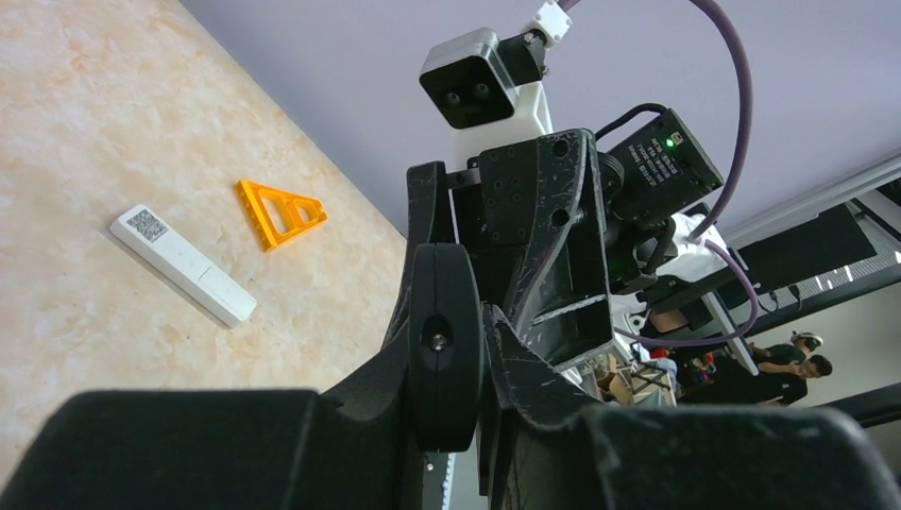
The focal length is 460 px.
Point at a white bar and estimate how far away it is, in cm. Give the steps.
Position in the image: (145, 233)
Edge pixels: (123, 215), (247, 317)
Span in the image = sqrt((247 - 123)^2 + (317 - 215)^2) = 161 px
Real span ≈ 14.9 cm
Distance = focal length * real span / span in the image = 460 * 14.9 / 161 = 42.6 cm
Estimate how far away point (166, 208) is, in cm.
48.8
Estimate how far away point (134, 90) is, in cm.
52.6
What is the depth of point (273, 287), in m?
0.556
